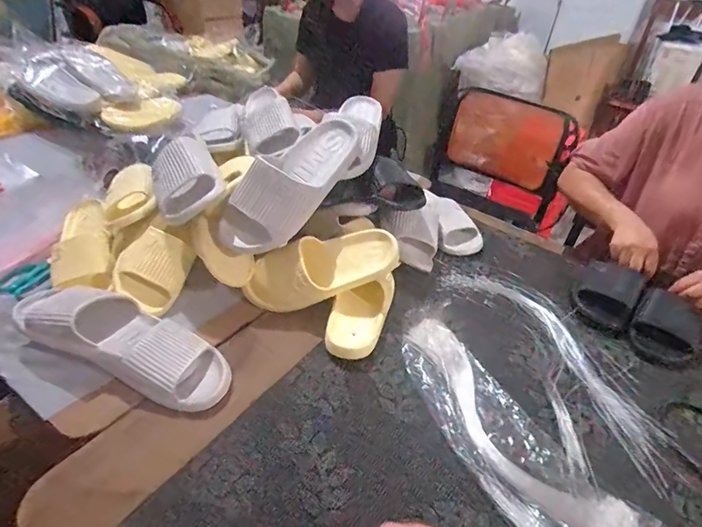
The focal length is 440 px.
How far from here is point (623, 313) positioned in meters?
0.802

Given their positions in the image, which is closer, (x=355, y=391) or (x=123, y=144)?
(x=355, y=391)

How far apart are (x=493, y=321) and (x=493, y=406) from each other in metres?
0.176

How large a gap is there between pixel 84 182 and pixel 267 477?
713mm

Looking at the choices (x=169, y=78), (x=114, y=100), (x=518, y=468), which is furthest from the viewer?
(x=169, y=78)

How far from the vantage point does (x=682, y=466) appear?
590 millimetres

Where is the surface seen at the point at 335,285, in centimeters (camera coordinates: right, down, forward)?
(-2.5, 3.6, 73.1)

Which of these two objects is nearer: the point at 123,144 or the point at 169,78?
the point at 123,144

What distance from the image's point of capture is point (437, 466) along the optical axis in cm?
56.0

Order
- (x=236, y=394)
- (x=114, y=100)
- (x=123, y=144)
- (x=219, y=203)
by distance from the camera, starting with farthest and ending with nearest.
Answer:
(x=114, y=100), (x=123, y=144), (x=219, y=203), (x=236, y=394)

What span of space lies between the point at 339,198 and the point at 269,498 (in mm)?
531

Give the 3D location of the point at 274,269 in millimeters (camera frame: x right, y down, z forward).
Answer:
(-128, 10, 743)

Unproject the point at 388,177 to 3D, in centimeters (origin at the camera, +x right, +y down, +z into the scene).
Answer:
(6.7, -15.5, 79.0)

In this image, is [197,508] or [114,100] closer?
[197,508]

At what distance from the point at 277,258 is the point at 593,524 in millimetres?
564

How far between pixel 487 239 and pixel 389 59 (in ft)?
2.393

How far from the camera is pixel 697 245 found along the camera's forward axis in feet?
2.912

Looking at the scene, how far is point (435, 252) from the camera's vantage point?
87.0 centimetres

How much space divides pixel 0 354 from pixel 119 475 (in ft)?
0.885

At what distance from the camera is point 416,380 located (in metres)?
0.660

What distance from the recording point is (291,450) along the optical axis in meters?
0.566

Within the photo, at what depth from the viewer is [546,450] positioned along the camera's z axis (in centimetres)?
58.9

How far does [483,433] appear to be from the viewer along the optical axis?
1.951 feet
